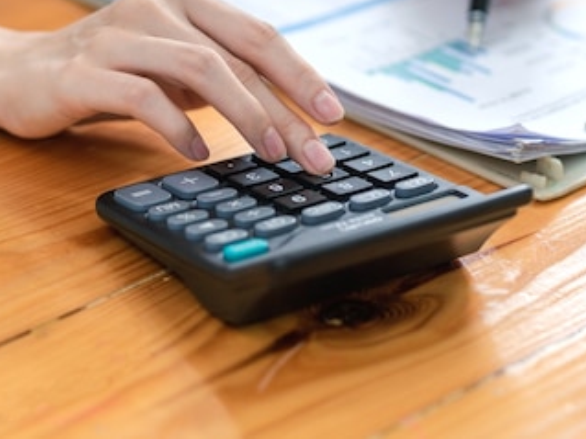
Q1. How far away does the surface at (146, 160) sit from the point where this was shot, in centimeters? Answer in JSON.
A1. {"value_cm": 93.4}

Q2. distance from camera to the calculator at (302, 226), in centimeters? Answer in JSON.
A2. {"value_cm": 84.0}

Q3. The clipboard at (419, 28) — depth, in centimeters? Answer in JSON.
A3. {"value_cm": 102.8}

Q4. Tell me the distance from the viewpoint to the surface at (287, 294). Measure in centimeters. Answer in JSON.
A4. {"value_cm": 83.3}

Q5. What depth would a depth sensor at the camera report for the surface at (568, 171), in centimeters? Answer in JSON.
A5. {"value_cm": 92.2}

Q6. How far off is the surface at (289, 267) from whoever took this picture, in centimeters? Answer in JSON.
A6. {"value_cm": 81.7}

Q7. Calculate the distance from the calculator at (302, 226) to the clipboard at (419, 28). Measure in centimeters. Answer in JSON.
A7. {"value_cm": 20.7}

